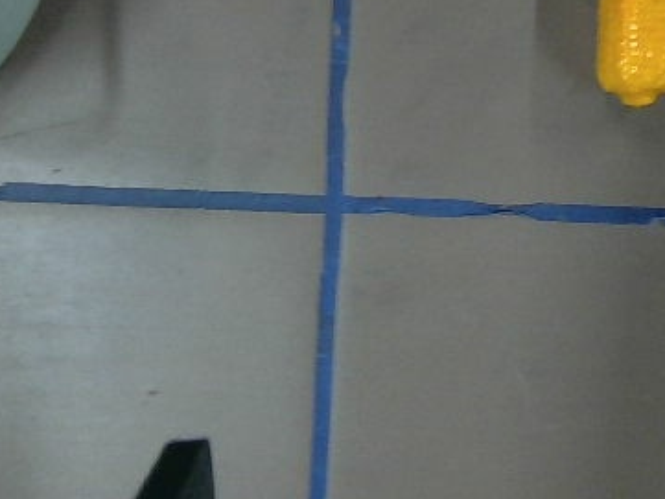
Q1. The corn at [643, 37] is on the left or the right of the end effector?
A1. right

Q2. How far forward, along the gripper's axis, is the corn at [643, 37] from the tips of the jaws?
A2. 10.0 in

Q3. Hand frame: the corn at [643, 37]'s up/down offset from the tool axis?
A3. 3.4 in up

